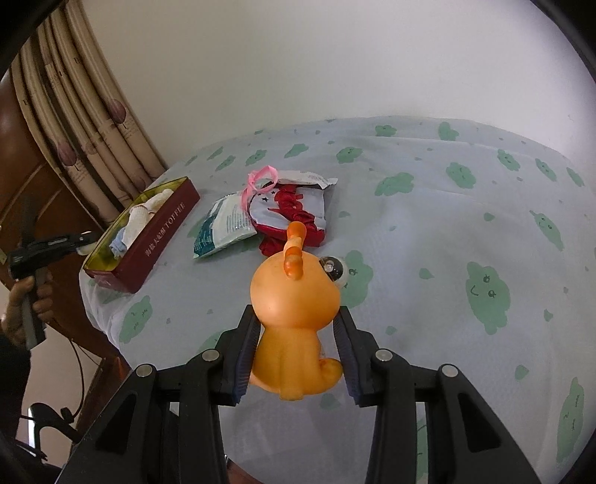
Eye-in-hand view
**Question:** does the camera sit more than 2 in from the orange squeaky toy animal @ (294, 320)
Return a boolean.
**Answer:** true

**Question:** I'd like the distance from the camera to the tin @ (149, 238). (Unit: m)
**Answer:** around 0.299 m

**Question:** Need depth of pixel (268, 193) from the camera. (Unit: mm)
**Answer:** around 253 mm

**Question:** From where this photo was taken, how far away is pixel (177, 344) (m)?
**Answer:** around 0.193 m

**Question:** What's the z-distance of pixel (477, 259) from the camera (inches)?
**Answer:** around 6.2 in

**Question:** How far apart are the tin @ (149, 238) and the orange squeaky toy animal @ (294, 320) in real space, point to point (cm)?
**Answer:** around 30.9 cm

